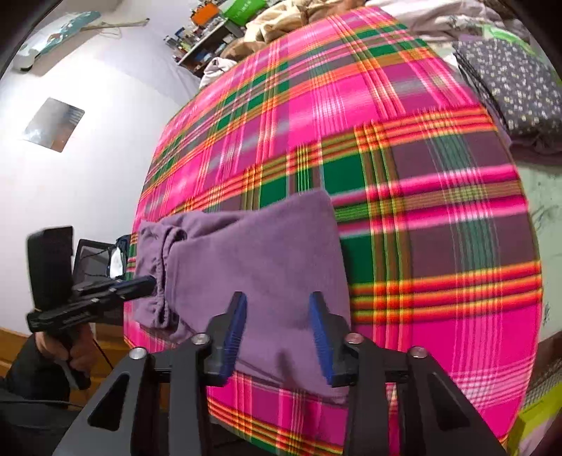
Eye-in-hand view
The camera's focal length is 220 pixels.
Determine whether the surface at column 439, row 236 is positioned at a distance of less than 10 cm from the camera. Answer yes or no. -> No.
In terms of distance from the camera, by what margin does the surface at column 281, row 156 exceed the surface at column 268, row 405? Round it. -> 6 cm.
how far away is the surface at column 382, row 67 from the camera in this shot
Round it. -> 17 cm.
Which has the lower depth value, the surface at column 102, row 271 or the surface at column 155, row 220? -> The surface at column 155, row 220.
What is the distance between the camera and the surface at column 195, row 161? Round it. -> 36 cm.
